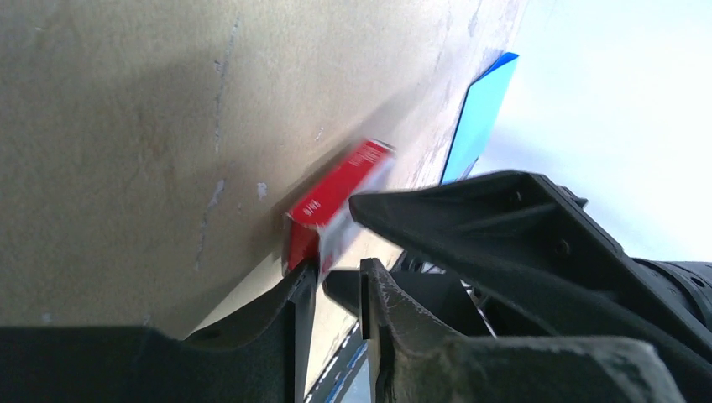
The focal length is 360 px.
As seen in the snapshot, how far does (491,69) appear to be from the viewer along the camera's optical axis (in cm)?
47.0

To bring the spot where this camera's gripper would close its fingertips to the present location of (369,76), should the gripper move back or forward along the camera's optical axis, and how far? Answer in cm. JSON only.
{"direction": "forward", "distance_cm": 2.3}

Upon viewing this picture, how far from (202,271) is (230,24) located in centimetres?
7.4

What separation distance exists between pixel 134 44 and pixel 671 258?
0.845 meters

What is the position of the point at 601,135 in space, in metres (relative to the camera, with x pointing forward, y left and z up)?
(0.610, -0.410, 0.119)

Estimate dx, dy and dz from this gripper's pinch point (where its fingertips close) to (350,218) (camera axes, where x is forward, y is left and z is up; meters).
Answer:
(0.008, -0.003, 0.019)

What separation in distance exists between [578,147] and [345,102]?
24.50 inches

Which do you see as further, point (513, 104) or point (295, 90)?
point (513, 104)

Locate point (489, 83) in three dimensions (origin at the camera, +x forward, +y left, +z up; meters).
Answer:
(0.478, -0.171, 0.162)

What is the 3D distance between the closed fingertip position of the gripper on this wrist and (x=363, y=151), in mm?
57

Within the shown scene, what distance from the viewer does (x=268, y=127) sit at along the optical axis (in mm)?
118

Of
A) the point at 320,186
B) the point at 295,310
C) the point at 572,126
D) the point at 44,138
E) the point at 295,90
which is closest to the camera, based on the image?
the point at 44,138

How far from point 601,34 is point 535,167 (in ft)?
0.791

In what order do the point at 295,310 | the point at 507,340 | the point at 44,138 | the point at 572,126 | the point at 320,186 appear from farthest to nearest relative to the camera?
the point at 572,126
the point at 320,186
the point at 295,310
the point at 44,138
the point at 507,340

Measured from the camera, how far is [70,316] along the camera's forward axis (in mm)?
81

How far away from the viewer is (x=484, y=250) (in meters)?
0.129

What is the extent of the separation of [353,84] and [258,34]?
65mm

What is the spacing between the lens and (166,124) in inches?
3.32

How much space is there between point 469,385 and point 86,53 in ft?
0.263

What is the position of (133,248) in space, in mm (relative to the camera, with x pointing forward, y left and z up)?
(89, 57, -11)

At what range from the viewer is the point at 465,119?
1.476ft

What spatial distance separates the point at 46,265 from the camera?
0.072 m

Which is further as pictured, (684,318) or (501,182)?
(501,182)

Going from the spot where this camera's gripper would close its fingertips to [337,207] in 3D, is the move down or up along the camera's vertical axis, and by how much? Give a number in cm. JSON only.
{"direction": "up", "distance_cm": 2.4}

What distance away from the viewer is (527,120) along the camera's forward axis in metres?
0.661

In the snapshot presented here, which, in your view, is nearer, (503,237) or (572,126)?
(503,237)

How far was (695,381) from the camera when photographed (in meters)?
0.090
